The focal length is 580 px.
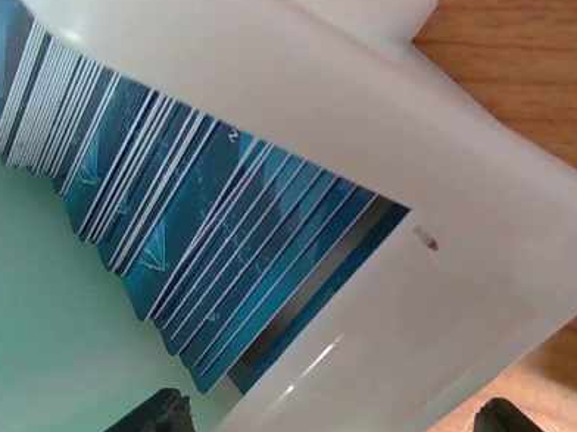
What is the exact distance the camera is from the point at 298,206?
0.119 metres

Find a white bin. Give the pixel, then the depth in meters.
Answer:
(451, 210), 0.076 meters

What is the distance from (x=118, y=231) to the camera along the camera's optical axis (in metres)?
0.155

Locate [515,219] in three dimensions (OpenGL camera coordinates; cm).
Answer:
(3.0, 0.0, -7.4)

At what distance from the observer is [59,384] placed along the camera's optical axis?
0.145 meters

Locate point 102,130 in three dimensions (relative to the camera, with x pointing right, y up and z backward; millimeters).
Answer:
(-48, 22, -152)

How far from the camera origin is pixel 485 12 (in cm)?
9.8

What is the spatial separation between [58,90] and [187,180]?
5.2 cm

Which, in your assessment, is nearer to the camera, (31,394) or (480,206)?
(480,206)

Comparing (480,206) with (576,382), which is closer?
(480,206)

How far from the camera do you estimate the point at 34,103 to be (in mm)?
166

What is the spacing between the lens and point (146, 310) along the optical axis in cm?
15.3

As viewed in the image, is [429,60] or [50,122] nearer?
[429,60]

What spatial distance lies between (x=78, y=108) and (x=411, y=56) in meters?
0.093

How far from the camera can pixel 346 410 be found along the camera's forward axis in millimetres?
99

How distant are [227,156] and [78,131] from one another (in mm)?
52

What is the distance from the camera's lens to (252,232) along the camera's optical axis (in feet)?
0.418

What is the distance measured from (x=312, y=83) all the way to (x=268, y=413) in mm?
59
